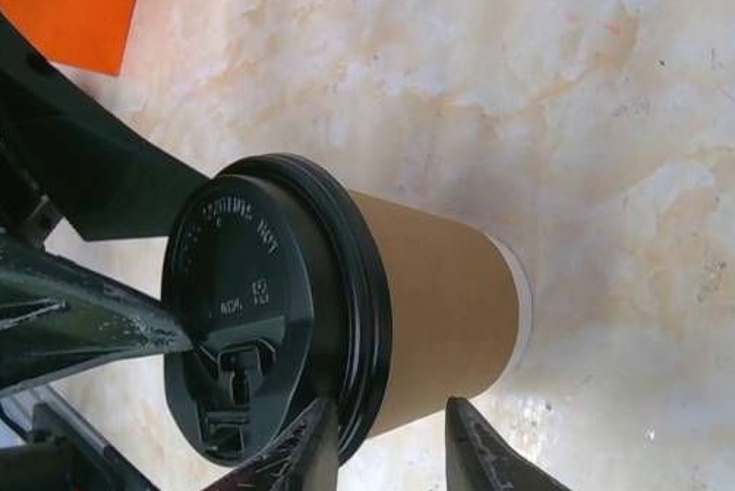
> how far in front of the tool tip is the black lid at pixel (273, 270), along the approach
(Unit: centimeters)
~3.0 cm
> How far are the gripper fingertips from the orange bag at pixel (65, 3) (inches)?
~16.4 in
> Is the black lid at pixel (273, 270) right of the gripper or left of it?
Left
